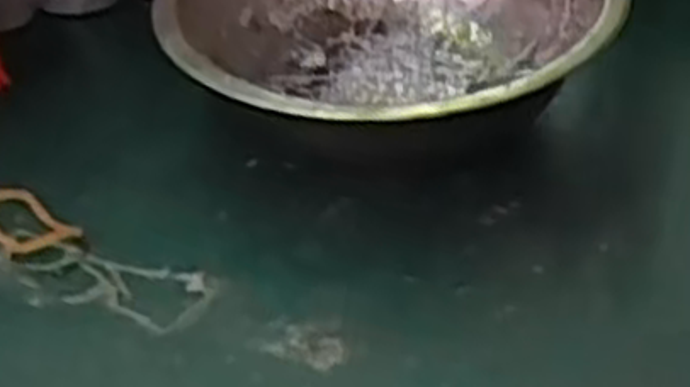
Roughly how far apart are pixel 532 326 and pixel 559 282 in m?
0.02

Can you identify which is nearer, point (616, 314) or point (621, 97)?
point (616, 314)

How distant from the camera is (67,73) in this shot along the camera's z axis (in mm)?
409

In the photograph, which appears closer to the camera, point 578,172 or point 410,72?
point 578,172

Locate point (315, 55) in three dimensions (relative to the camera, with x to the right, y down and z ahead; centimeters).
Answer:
(-0.9, -4.3, 38.9)

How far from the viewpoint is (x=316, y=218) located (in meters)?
0.32

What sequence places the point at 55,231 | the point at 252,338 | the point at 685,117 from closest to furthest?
1. the point at 252,338
2. the point at 55,231
3. the point at 685,117

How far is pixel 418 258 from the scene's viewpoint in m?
0.31

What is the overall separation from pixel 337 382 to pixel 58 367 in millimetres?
62

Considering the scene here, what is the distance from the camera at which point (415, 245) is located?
31.3cm

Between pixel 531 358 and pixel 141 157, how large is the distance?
0.13 meters

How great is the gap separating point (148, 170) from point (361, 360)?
0.323ft

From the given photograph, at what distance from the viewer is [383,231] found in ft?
1.05

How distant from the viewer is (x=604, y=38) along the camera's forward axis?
320mm

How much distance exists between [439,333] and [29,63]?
0.616 feet

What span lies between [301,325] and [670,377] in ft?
0.28

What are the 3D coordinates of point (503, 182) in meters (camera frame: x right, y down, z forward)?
(0.043, -0.003, 0.333)

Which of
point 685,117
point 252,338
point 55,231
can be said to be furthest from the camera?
point 685,117

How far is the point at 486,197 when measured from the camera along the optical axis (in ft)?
1.08

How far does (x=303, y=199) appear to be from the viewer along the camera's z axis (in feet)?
1.08

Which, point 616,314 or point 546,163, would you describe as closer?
point 616,314

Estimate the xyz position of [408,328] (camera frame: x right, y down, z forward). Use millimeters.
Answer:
(15, 31, 287)

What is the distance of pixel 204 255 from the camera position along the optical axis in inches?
12.26
